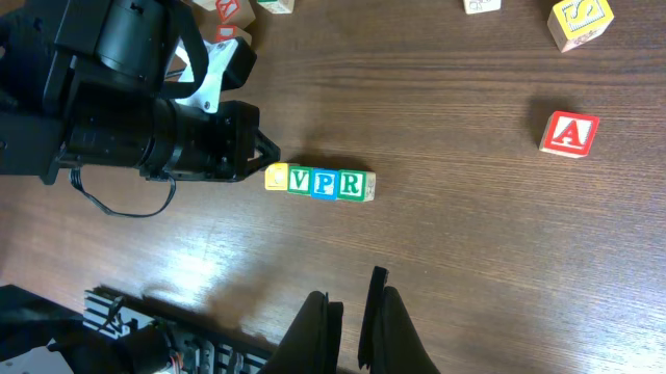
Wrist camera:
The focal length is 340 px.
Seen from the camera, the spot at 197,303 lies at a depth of 482 millimeters.
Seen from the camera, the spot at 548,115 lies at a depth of 293 millimeters.
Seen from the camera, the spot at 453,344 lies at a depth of 332 millimeters.
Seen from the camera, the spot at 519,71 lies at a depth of 302 millimeters.
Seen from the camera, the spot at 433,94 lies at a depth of 335 millimeters.
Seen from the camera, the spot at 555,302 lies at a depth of 294 millimeters.
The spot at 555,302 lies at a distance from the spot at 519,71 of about 208 millimeters.
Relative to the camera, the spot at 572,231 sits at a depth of 287 millimeters.
